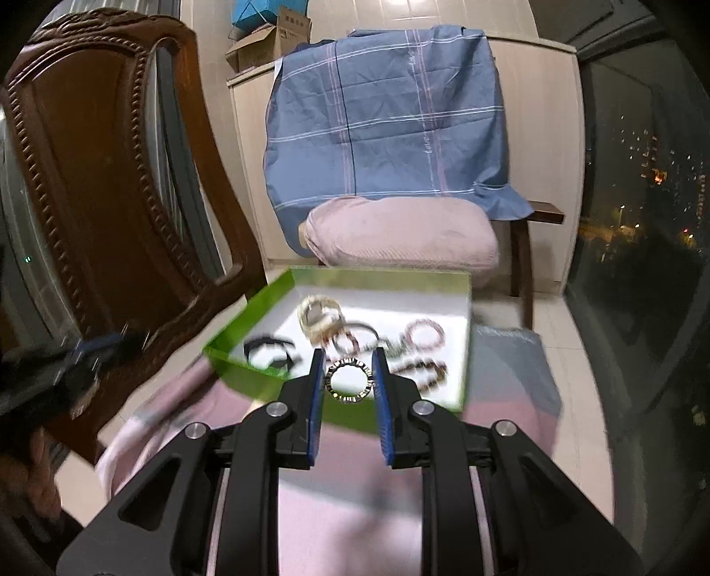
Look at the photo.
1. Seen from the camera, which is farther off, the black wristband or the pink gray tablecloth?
the black wristband
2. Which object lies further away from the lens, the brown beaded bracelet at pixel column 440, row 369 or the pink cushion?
the pink cushion
